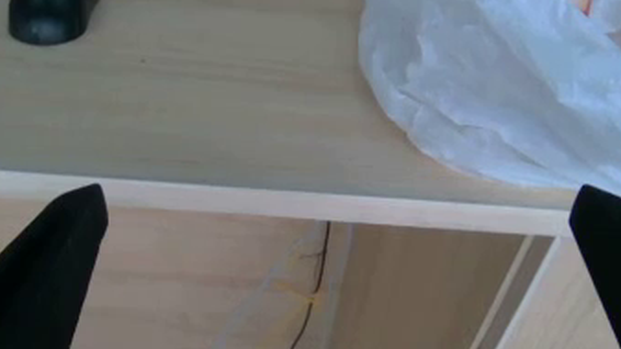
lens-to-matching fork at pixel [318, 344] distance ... Not visible
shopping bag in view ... True
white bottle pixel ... Not in the image
